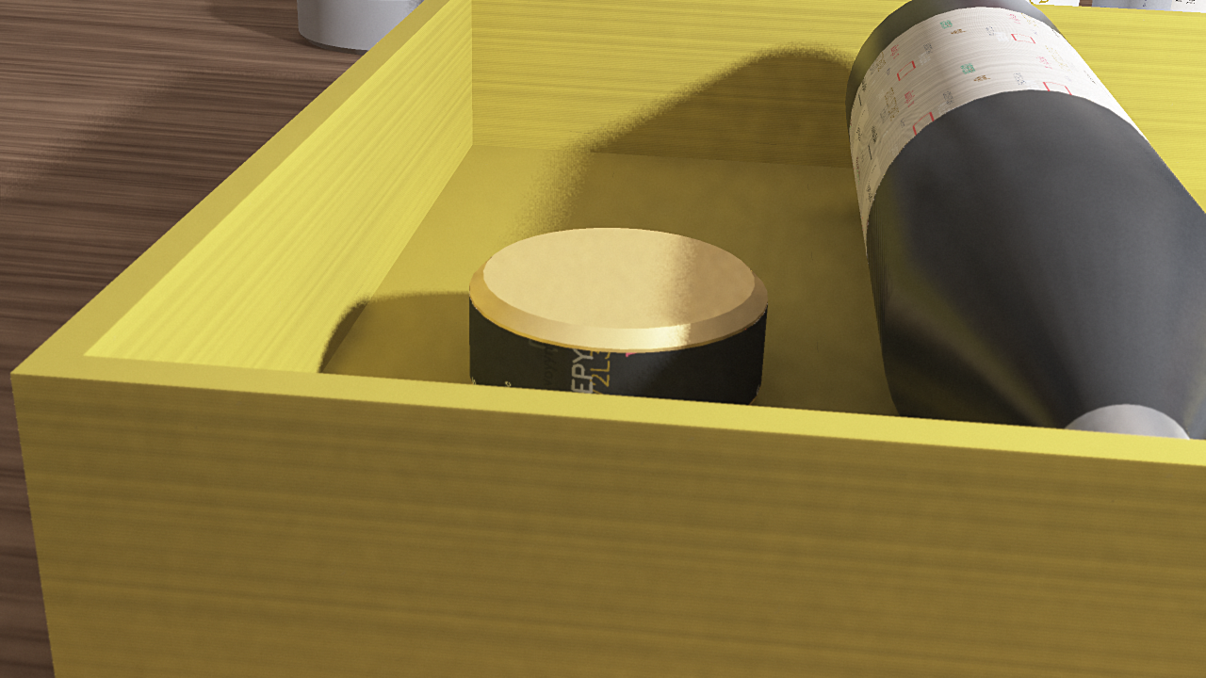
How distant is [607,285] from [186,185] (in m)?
0.26

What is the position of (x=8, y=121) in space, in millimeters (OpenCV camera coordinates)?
(-270, -98, 671)

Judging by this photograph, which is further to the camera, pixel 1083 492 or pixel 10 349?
pixel 10 349

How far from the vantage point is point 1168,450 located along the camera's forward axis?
25.3cm

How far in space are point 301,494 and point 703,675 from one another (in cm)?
8.2

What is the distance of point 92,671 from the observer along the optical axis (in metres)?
0.29

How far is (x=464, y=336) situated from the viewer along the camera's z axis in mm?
463

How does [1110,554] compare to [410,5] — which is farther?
[410,5]

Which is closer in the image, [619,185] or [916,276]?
[916,276]

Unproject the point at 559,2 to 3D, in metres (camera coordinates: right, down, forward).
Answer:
(-0.018, -0.141, 0.620)

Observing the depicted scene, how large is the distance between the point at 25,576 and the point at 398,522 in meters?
0.12

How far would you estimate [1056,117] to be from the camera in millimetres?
388

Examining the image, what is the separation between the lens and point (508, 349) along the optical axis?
15.60 inches

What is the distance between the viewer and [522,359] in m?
0.39

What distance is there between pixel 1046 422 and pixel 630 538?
0.328 feet

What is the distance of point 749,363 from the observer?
1.336ft

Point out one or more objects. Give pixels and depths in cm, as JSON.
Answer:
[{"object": "bottle", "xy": [1021, 231], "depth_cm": 33.8}]

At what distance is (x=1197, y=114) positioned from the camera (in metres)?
0.61
